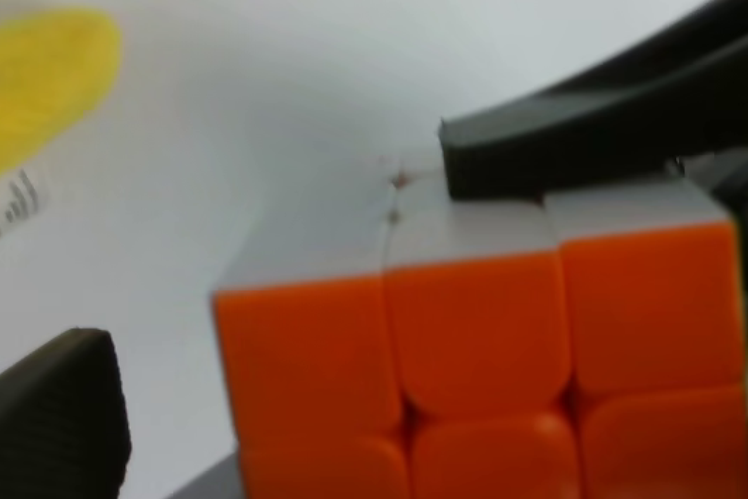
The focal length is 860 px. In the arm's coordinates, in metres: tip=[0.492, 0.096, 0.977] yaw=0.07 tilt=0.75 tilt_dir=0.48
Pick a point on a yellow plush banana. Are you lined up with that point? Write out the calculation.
Yellow plush banana: at (57, 58)
Spot straight below the gripper: (474, 379)
Error right in the image ≈ 0.008 m, ignoring height (the point only appears left of the landing spot because of the viewpoint)
Error up in the image ≈ 0.049 m
Image right, in the arm's axes = (cos(yaw), sin(yaw)) = (cos(0.07), sin(0.07)) = (0.998, 0.070)
Image up, in the arm's axes = (-sin(yaw), cos(yaw)) = (-0.070, 0.998)
Move = error right × image right + error up × image up = 0.008 × (0.998, 0.070) + 0.049 × (-0.070, 0.998) = (0.005, 0.049) m
New position = tip + move = (0.492, 0.096) + (0.005, 0.049) = (0.497, 0.145) m
Length of the move = √(0.005² + 0.049²) = 0.049 m
Lined up (within 0.02 m)? 0.049 ≥ 0.02, so no
